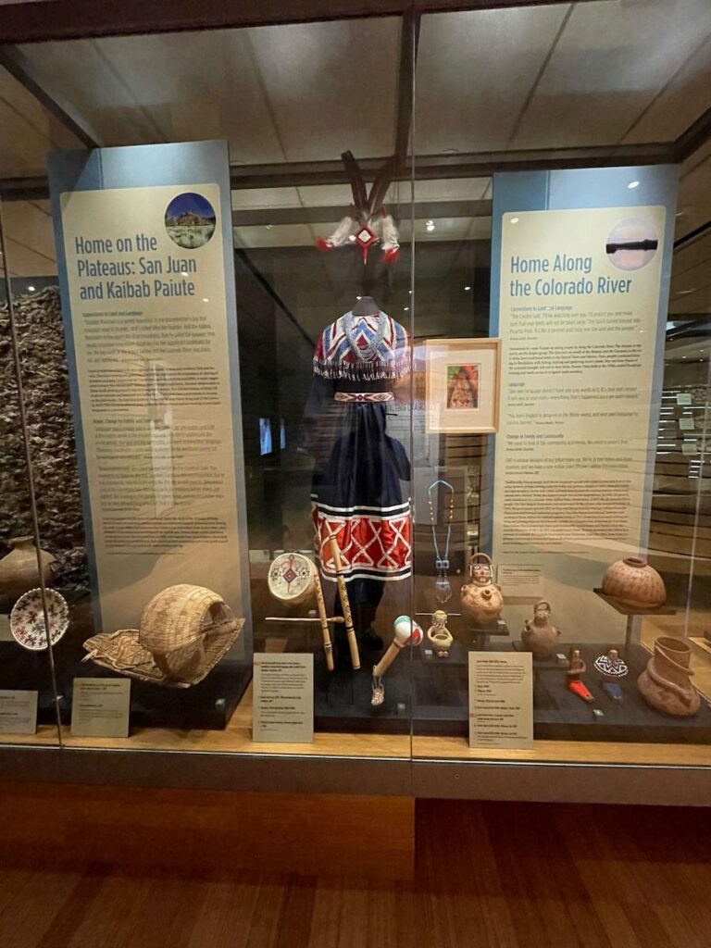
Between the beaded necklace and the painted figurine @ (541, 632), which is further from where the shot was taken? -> the beaded necklace
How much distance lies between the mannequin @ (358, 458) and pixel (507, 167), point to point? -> around 1.32 meters
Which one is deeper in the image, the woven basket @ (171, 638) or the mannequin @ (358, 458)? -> the mannequin
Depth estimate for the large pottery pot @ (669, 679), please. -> around 1.65 meters
